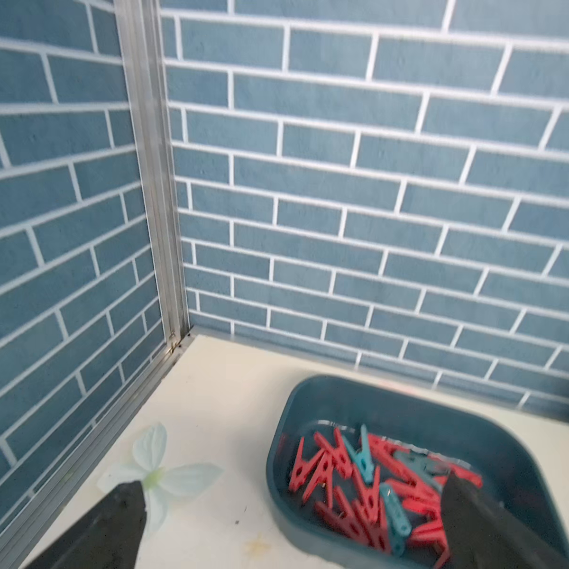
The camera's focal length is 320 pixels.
Input: How far to the side of the end effector does the printed butterfly near (156, 468) lie?
A: right by 14.1 centimeters
B: left by 14.1 centimeters
Output: B
Input: Is the printed butterfly near (156, 468) beyond where the jaws end up after a 30 centimeters advance along their pointing direction?
A: No
B: Yes
Output: A
